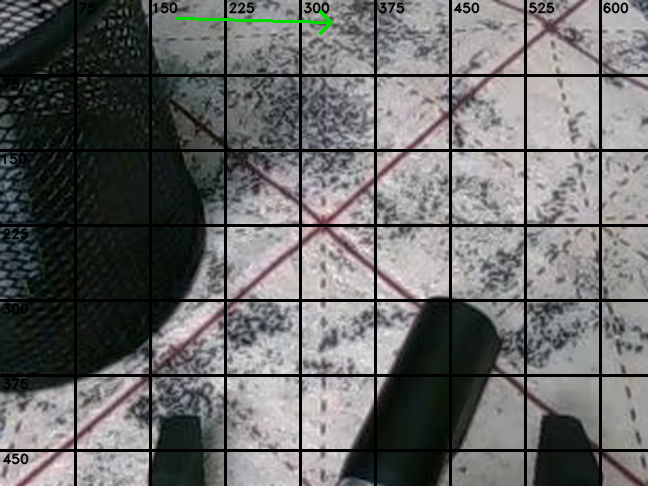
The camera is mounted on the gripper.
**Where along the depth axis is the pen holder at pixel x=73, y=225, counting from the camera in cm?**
16.4 cm.

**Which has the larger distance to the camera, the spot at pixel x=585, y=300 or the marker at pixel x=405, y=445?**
The spot at pixel x=585, y=300.

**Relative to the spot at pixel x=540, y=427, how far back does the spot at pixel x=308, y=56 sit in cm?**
7.8 cm.

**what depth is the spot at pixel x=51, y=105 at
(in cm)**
14.0 cm.

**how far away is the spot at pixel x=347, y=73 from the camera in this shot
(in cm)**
25.3 cm.

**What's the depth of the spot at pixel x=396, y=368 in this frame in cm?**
18.5 cm.

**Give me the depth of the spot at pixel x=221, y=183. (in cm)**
23.4 cm.

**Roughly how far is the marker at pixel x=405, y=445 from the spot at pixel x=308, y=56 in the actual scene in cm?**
13.2 cm.

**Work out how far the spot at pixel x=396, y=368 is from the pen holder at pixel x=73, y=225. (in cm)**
7.5 cm.

